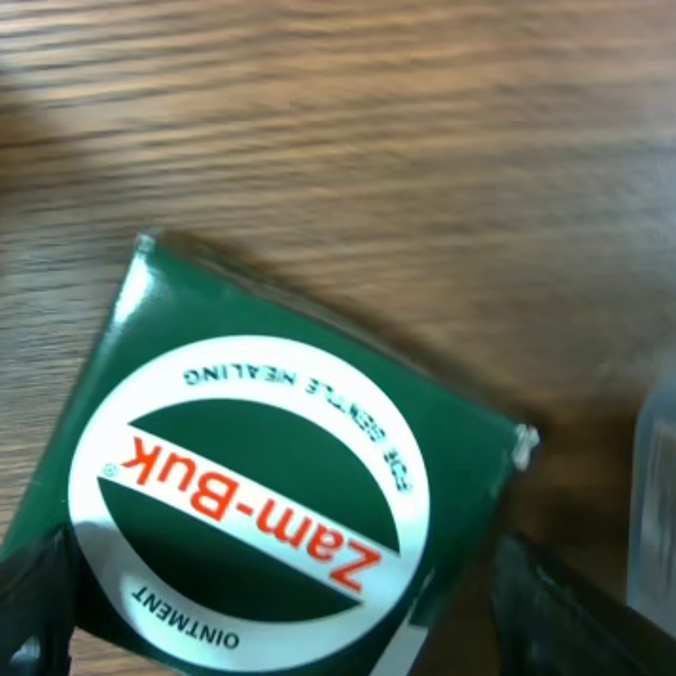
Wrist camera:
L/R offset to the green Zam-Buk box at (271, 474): 0.2 cm left.
